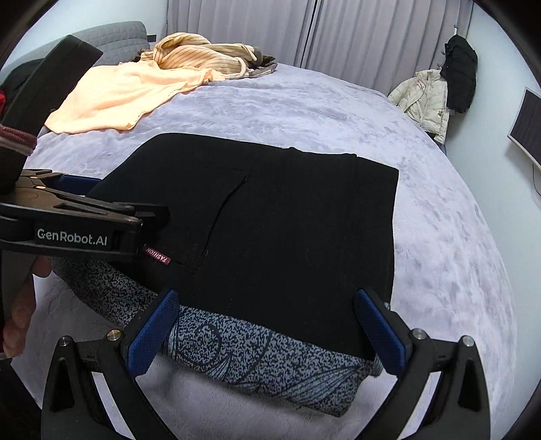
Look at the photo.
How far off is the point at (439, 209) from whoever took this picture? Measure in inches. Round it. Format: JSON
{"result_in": 10}
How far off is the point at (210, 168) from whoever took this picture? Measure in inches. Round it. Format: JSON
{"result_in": 7}
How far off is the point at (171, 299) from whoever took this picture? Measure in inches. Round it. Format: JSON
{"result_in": 4}
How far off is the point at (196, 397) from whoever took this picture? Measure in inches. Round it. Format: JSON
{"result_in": 4}
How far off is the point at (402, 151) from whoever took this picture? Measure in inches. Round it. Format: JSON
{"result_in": 15}
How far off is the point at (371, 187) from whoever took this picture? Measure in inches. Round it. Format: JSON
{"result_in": 6}
